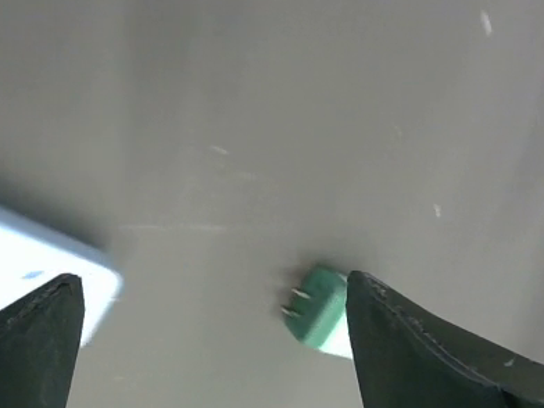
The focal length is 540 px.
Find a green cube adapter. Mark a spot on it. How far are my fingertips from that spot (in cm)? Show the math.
Where the fingertips would meet: pixel (213, 286), depth ~ 14.9 cm
Green cube adapter: pixel (315, 318), depth ~ 29.6 cm
Ahead = object depth - fingertip depth = 29.6 - 14.9 = 14.7 cm
Right of the fingertips ~ 5.7 cm
Down from the fingertips ~ 3.7 cm
Distance = sqrt(ahead**2 + right**2 + down**2) = sqrt(14.7**2 + 5.7**2 + 3.7**2) = 16.2 cm
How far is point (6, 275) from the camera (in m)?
0.220
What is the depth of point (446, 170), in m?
0.311
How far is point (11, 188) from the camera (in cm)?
23.5
